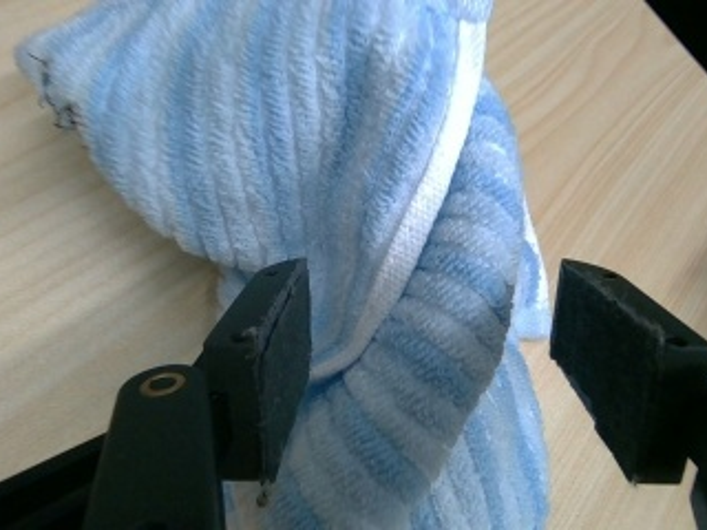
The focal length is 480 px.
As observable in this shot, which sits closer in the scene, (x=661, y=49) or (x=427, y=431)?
(x=427, y=431)

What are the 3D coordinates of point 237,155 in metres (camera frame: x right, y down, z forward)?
(-0.026, -0.025, 0.111)

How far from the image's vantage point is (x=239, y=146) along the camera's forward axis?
110 millimetres

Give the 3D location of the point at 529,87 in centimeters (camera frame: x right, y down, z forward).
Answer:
(8.8, -8.9, 23.4)

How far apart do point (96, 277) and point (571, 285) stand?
13.2 centimetres

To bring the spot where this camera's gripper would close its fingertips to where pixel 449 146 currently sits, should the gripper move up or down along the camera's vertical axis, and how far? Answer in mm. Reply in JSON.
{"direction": "up", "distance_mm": 34}

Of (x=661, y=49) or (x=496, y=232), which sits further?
(x=661, y=49)

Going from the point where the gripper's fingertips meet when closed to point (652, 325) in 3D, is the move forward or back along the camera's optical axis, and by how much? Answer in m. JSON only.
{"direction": "back", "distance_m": 0.043}

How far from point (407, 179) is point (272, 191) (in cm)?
3.3

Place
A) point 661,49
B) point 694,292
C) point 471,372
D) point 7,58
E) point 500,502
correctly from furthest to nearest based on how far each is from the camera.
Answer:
point 661,49, point 694,292, point 7,58, point 500,502, point 471,372

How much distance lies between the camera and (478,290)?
4.01 inches

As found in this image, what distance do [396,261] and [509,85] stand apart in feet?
0.545

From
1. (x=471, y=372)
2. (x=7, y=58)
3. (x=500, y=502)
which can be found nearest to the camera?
(x=471, y=372)

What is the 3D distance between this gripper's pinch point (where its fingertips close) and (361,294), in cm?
1.7

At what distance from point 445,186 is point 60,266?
0.376 ft

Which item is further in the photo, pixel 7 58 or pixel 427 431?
pixel 7 58

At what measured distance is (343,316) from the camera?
0.321 ft

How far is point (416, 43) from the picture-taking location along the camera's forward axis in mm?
101

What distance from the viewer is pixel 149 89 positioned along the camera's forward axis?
0.112 m

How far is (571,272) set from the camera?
3.67 inches

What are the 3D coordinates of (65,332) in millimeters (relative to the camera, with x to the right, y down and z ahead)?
(-81, 19, 141)

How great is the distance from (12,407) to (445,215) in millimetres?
123

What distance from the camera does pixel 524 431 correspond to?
129mm

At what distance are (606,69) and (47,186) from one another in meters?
0.270

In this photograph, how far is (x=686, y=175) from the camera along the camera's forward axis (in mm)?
248

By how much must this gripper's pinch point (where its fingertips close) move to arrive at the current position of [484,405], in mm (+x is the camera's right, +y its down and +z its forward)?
(15, 28, 6)

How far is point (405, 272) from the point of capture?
107mm
